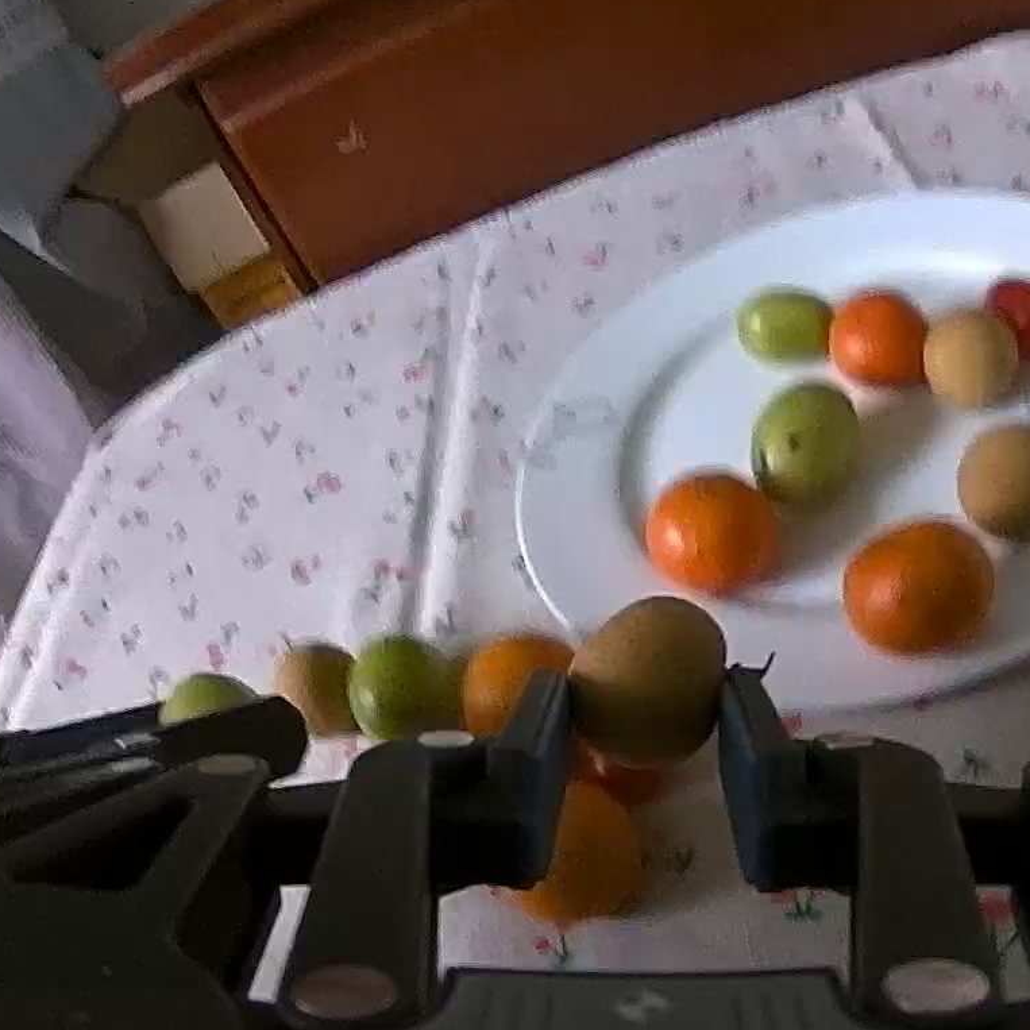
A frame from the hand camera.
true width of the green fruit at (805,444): 2.8 centimetres.
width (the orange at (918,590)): 3.2 centimetres.
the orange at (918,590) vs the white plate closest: The orange.
